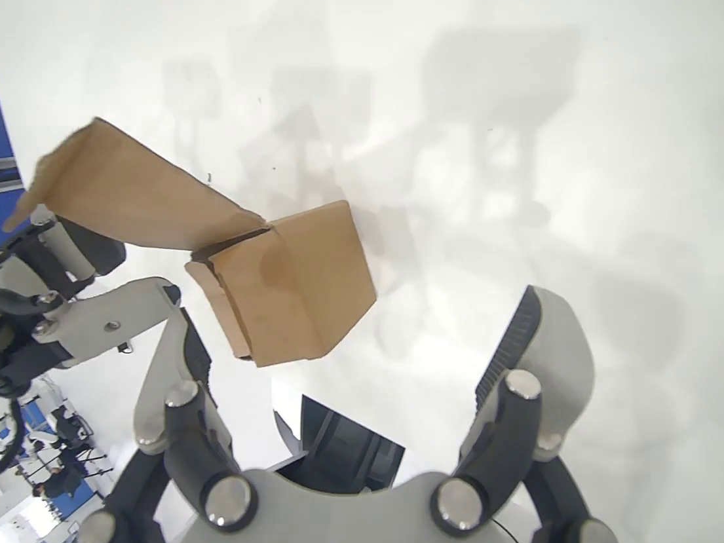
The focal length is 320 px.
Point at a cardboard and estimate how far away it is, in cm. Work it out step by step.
Pixel: (287, 285)
Edges: (56, 149), (360, 317)
Size in the image = √((360 - 56)² + (317 - 149)²) = 347 px
Physical size ≈ 17.3 cm
Depth = focal length · physical size / size in the image = 320 · 17.3 / 347 = 16.0 cm
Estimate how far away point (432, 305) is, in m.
0.223
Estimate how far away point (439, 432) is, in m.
0.267
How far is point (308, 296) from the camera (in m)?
0.179
